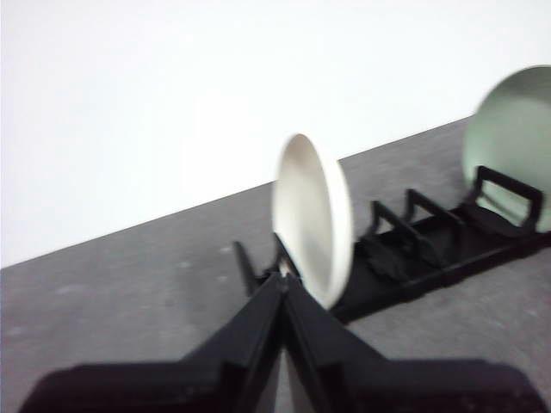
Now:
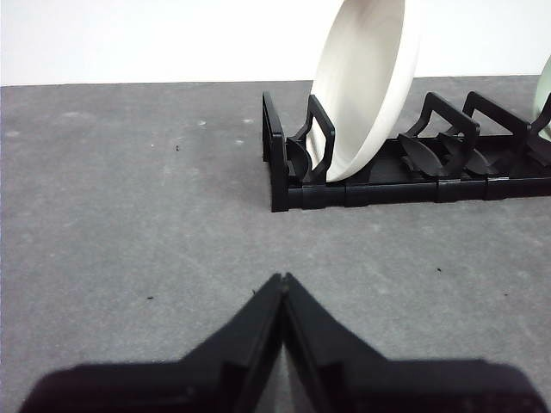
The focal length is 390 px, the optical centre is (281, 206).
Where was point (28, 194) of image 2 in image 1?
hidden
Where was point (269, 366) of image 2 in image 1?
on the gripper
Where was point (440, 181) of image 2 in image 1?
[403, 285]
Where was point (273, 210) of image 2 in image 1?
hidden
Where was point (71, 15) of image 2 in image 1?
[42, 194]
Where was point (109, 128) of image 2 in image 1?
[103, 298]
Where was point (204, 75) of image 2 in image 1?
[174, 206]
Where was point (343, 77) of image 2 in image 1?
[296, 209]
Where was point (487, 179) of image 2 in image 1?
[441, 270]
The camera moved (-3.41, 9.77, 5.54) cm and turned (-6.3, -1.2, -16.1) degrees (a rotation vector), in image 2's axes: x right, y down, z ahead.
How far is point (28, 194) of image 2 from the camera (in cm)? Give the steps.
Match in image 1: hidden, so can't triangulate
Depth by eye ≈ 38.2 cm
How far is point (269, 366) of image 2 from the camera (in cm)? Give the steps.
Match in image 1: it moves with the camera, so can't triangulate
Depth by eye ≈ 9.8 cm
